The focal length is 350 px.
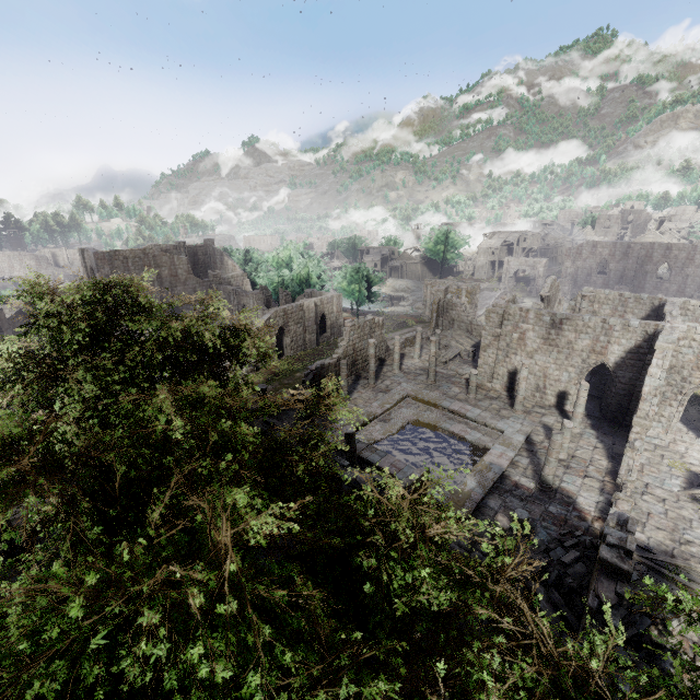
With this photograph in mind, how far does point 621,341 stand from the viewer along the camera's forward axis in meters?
22.0

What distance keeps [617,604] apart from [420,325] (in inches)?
1661

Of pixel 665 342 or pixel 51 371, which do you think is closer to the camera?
pixel 51 371

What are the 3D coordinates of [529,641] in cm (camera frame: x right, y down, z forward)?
(216, 351, 421)

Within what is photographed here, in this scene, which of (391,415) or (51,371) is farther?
(391,415)

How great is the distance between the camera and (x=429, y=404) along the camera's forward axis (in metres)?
25.9

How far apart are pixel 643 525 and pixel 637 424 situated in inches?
196

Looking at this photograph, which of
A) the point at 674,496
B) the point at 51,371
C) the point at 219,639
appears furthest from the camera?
the point at 674,496

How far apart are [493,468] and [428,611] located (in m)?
15.1

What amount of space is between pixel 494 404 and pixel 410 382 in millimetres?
6745

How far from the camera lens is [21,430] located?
18.0ft

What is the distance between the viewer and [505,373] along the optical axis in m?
27.6

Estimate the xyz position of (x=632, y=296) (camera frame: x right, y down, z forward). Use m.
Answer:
(23.12, -4.34, 28.62)

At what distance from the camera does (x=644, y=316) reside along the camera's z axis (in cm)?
2841

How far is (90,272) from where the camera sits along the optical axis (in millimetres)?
44500

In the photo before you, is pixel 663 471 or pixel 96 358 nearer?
pixel 96 358

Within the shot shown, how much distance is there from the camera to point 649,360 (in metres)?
21.0

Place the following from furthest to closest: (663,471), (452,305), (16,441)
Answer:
(452,305), (663,471), (16,441)

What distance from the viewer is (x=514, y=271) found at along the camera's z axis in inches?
2847

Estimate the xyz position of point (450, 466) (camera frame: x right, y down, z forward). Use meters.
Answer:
(5.68, 6.61, 19.88)

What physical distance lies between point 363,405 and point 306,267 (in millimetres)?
32510

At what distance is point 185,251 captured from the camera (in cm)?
5719

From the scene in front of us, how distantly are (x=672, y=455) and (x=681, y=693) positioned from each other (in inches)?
756
